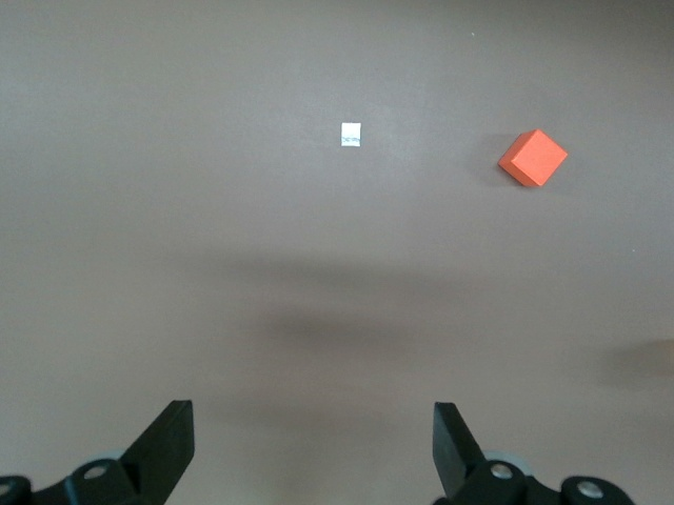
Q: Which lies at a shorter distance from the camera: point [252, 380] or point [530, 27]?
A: Point [530, 27] is nearer the lens.
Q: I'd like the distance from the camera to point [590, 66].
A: 50 cm.
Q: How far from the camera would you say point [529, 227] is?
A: It's roughly 54 cm from the lens.
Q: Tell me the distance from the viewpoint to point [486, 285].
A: Estimated at 56 cm.
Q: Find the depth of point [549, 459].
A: Around 61 cm.
